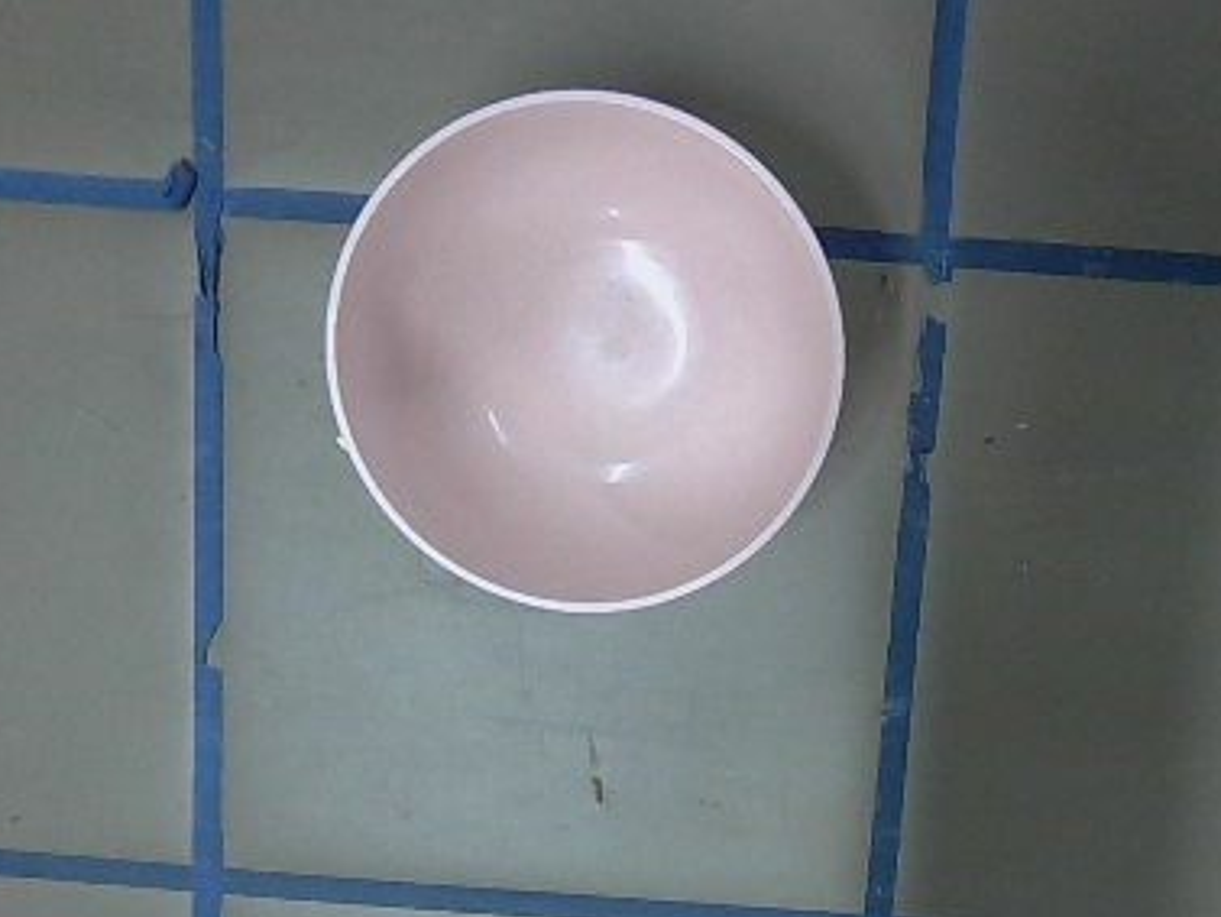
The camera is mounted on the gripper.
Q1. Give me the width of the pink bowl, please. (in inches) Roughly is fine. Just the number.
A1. 6

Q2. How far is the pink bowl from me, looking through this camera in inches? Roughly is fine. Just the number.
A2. 19

